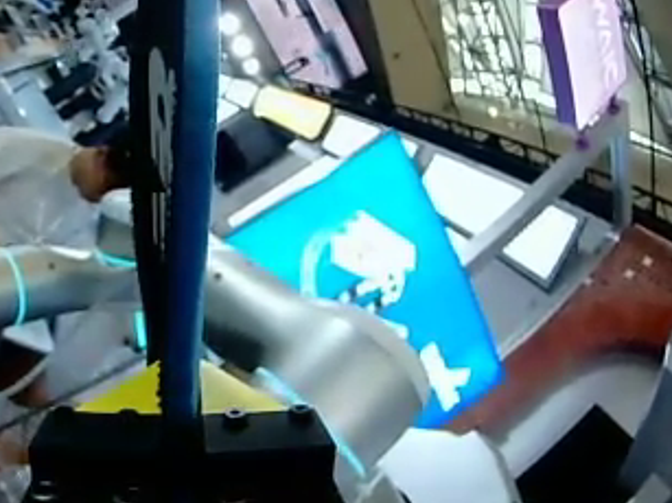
Question: Is the point at column 60, row 296 nearer to the camera than the point at column 384, row 254, or the other way round?
Answer: the point at column 60, row 296

Question: Which is closer to the camera if you compare the point at column 513, row 399 and the point at column 117, row 427?
Answer: the point at column 117, row 427

Question: Depth difference? the point at column 340, row 101 vs. the point at column 480, row 460. No need to be exact.
Answer: 5.2 m

Question: Depth to the point at column 364, row 267, please. No need to be exact.
Answer: 1.4 m

Question: how far is the point at column 117, row 427 from the point at column 513, row 399 in real life
No need to be exact.
Answer: 2.3 m

